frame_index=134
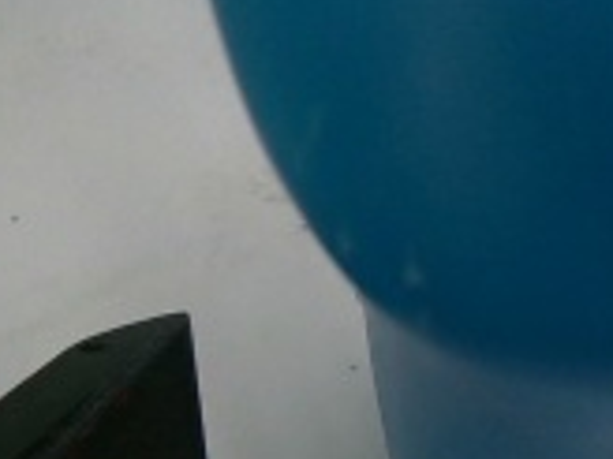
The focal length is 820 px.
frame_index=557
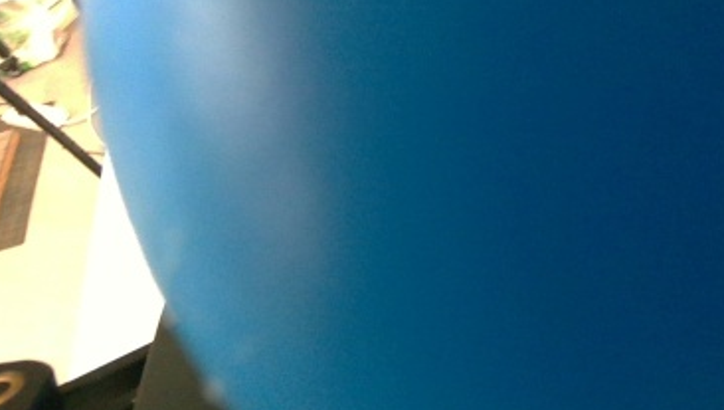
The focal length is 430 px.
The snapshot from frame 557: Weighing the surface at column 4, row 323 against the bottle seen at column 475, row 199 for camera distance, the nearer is the bottle seen at column 475, row 199.
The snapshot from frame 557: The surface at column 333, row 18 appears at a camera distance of 3.9cm.
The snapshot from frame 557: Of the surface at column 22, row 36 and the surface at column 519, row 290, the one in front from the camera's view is the surface at column 519, row 290.
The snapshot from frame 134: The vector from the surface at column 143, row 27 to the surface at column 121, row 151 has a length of 5.2cm.
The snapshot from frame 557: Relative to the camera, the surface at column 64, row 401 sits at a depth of 6.9cm.
